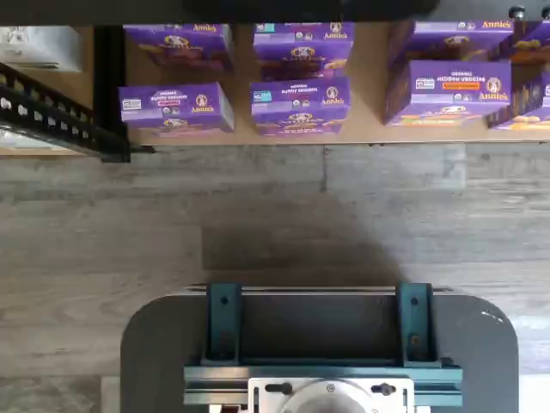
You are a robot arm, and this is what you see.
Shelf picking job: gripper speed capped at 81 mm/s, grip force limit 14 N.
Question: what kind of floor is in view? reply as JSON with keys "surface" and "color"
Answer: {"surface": "wood-look plank floor", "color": "grey"}

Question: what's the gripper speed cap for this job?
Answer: The gripper speed is capped at 81 mm/s.

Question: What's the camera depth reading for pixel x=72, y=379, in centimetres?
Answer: 102.7

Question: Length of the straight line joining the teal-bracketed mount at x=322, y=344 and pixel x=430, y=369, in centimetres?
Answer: 14.0

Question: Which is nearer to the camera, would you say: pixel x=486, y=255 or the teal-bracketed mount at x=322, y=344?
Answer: teal-bracketed mount at x=322, y=344

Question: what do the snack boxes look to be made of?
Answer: Printed cardboard

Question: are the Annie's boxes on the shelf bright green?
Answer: No, the Annie's boxes are mostly purple.

